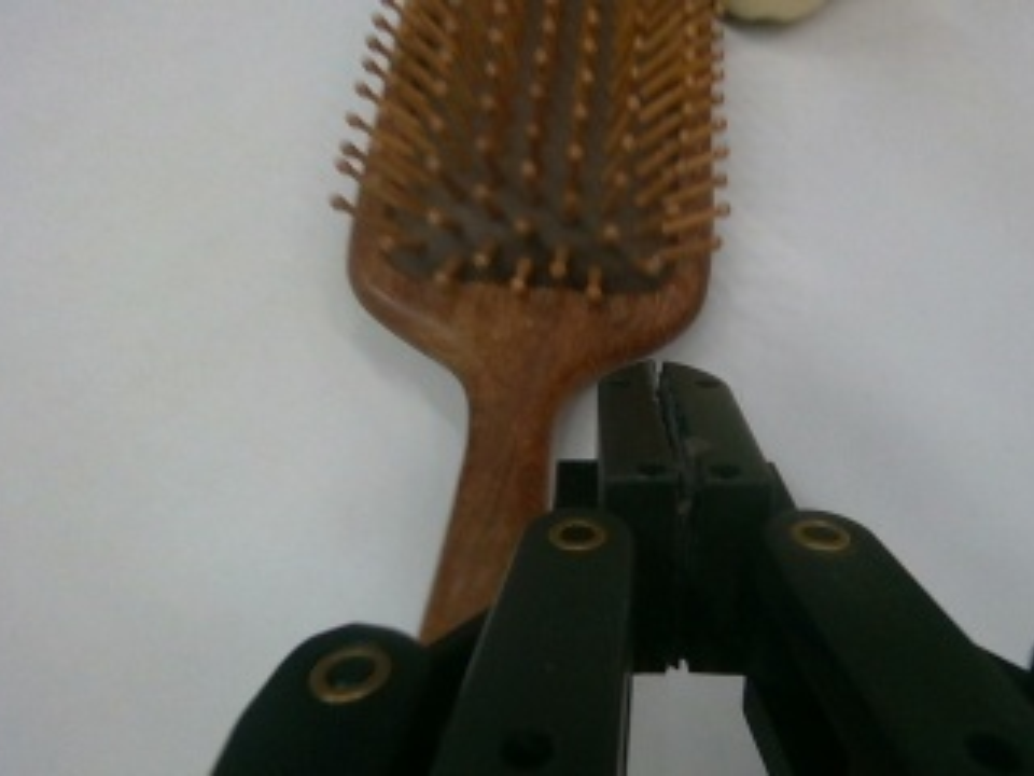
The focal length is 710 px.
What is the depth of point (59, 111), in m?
0.182
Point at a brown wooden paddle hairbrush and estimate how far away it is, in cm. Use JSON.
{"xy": [534, 244], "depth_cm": 14.8}
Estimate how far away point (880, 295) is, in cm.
17.5
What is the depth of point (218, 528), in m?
0.144
